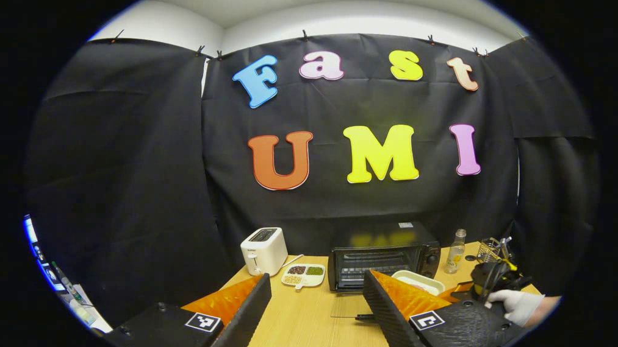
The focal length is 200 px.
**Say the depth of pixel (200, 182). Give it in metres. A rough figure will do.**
Around 0.77 m

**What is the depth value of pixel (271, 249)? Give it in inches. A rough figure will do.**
Around 24 in

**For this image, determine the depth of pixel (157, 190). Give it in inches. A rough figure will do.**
Around 23 in

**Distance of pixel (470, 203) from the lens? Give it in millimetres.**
Around 700 mm

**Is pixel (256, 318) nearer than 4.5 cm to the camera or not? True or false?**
False

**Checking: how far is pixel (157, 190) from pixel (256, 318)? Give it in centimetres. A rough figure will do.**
Around 74 cm

